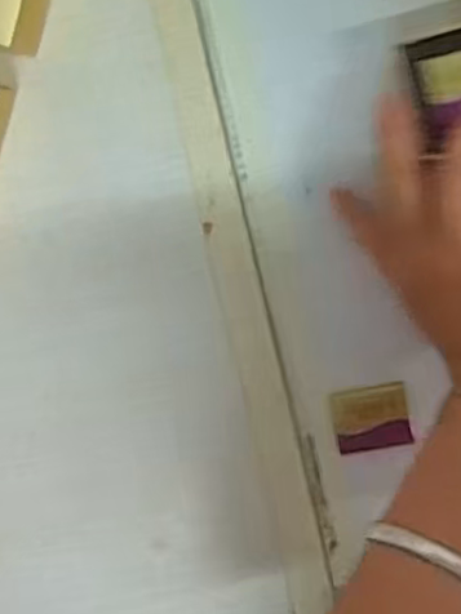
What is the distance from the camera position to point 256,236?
1.453ft

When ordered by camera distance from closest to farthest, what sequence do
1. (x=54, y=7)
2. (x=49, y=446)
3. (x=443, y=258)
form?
(x=443, y=258) → (x=54, y=7) → (x=49, y=446)

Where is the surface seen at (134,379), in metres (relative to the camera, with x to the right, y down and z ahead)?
(-0.052, 0.038, 0.463)

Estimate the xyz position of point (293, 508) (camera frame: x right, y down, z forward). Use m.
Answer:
(0.033, 0.105, 0.463)

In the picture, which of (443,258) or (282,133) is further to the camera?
(282,133)

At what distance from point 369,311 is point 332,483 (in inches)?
3.62

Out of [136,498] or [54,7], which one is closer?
[54,7]

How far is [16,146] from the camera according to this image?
1.440ft

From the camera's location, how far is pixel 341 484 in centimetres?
45.8

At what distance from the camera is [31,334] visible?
1.512 feet

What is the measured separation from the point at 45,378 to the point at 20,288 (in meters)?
0.052

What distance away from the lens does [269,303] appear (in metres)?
0.448

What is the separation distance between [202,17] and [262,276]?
0.136 m

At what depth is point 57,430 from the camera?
0.472m

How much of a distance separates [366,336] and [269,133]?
0.115 meters

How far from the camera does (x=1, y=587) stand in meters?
0.493

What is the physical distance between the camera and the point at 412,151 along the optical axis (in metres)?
0.387

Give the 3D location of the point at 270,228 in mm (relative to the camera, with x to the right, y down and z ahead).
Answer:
(20, -41, 442)

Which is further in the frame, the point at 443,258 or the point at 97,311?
the point at 97,311

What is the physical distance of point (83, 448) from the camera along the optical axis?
474 mm

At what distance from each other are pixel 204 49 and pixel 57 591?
12.06 inches

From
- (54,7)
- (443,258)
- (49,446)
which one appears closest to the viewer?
(443,258)

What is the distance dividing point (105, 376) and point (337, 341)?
12.5cm
